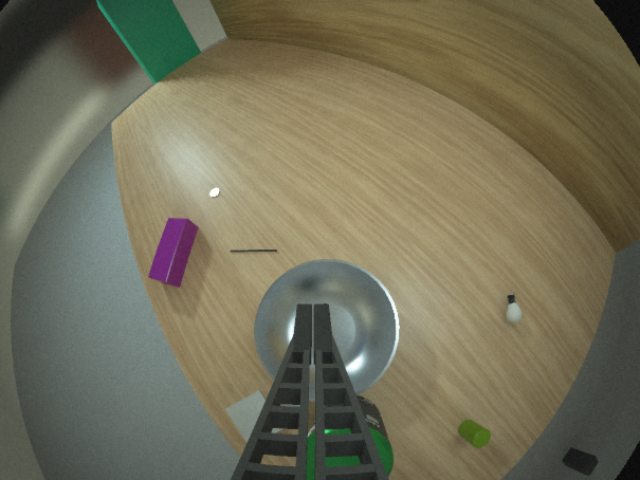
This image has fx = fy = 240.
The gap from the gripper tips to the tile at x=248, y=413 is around 219 mm.
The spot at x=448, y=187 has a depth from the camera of 301 mm.
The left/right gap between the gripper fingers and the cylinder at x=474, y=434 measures 174 mm right.
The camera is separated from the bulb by 205 mm.
